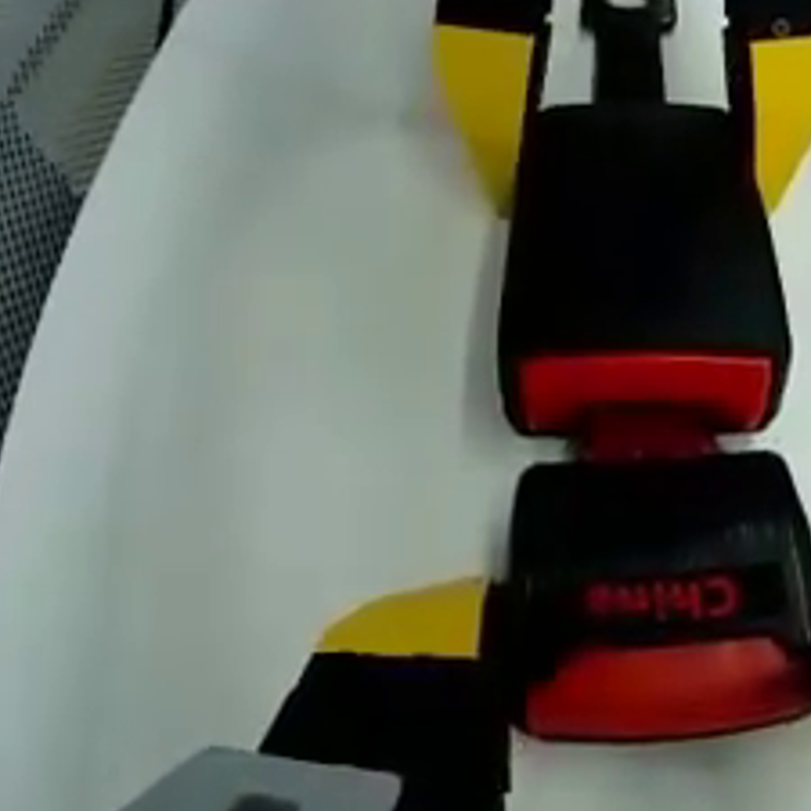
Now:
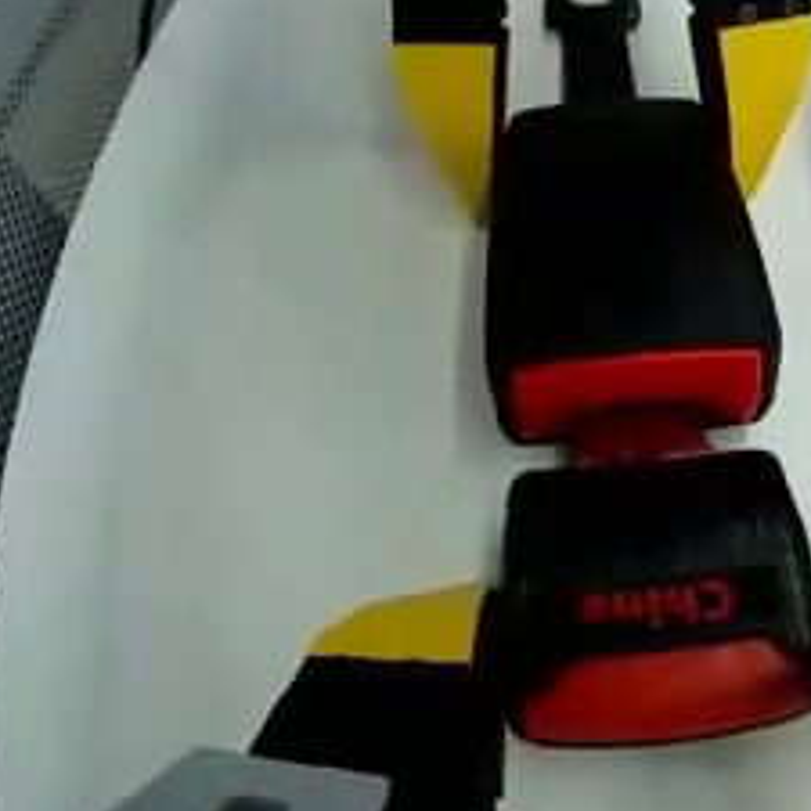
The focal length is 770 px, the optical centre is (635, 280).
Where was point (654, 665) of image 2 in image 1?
[659, 657]
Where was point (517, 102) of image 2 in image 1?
[549, 97]
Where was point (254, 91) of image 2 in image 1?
[277, 73]
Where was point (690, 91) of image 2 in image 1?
[718, 100]
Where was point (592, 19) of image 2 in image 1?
[628, 21]
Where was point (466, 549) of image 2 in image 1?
[472, 542]
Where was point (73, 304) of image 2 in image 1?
[86, 275]
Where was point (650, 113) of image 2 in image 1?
[677, 118]
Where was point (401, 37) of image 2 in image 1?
[444, 19]
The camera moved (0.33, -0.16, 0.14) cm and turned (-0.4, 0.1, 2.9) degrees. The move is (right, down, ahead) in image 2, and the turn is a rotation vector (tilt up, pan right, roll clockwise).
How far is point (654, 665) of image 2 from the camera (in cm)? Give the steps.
Same point in image 1: (659, 657)
Lens distortion: too large to triangulate
Depth ≈ 10.2 cm
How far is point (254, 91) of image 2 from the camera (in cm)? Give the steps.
Same point in image 1: (277, 73)
Lens distortion: too large to triangulate
Depth ≈ 20.9 cm
